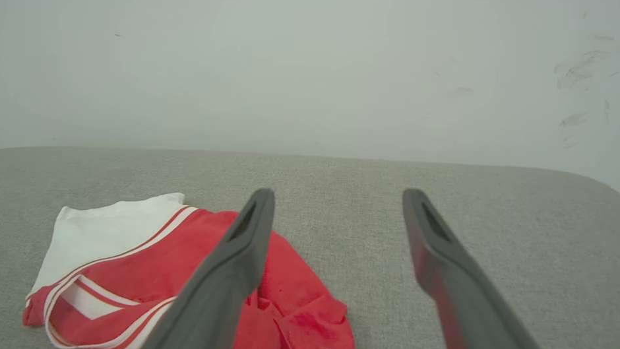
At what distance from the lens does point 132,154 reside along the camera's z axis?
0.55 meters

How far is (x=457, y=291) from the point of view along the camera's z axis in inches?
2.72

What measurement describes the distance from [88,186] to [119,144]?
0.36 meters

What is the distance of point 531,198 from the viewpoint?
38.1cm

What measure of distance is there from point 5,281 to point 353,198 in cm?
35.4

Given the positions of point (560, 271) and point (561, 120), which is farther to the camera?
point (561, 120)

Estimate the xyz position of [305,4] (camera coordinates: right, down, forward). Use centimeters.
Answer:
(-0.7, -28.9, 54.9)

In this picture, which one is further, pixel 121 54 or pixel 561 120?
pixel 121 54

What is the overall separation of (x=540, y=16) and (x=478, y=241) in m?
0.42

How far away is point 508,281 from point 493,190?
0.16m

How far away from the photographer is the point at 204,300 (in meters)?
0.07

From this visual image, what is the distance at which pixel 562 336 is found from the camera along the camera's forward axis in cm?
22.7

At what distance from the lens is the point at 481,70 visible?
21.47 inches

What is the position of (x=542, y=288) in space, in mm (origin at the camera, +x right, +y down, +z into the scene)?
(205, 101, 264)

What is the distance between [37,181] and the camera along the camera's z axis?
47.0cm

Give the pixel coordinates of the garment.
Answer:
(174,286)

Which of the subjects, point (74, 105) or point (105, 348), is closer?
point (105, 348)

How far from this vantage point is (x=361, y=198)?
390 mm
